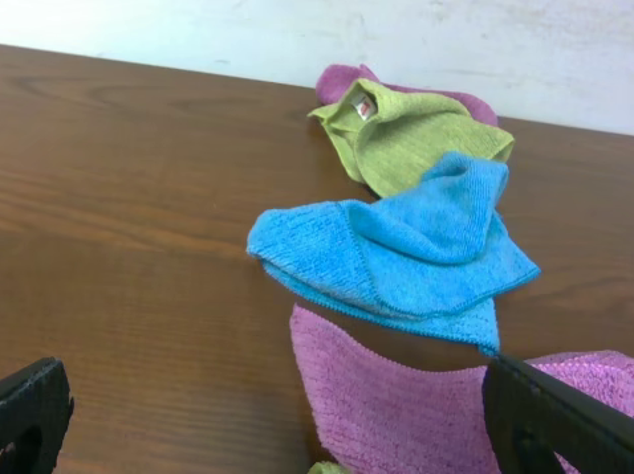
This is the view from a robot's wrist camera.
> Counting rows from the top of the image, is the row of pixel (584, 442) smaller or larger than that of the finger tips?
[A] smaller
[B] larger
[B]
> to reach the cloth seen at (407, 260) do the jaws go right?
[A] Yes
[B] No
[A]
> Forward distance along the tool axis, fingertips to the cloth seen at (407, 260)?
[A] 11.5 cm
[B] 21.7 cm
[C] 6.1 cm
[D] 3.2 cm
[B]
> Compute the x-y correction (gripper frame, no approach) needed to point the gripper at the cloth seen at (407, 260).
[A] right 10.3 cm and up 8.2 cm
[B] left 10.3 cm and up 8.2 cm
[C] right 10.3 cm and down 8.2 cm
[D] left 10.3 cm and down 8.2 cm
[C]
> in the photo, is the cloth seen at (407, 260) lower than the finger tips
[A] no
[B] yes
[A]
